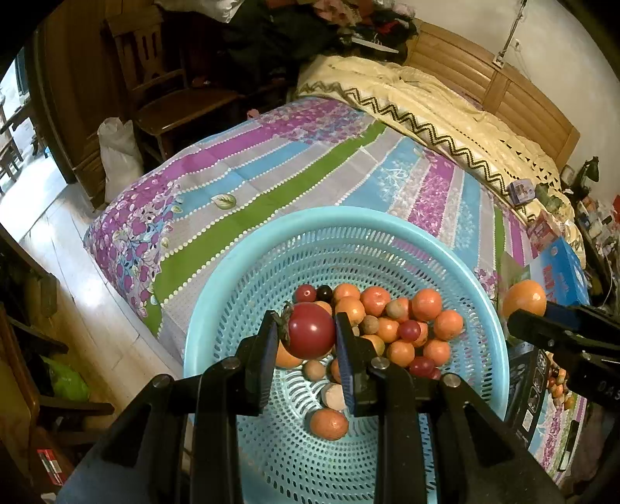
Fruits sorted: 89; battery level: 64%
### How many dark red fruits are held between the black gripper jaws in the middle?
One

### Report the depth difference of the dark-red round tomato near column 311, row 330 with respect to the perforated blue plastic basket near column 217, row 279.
Around -8.3cm.

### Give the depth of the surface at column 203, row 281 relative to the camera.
Around 29.4cm.

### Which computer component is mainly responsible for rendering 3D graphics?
The graphics card (GPU)

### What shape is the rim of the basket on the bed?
Round

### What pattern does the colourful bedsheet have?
It has wide coloured stripes with floral designs.

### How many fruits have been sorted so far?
89 fruits have been sorted.

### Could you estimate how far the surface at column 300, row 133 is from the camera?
Around 54.4cm.

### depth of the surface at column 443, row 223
Around 46.0cm.

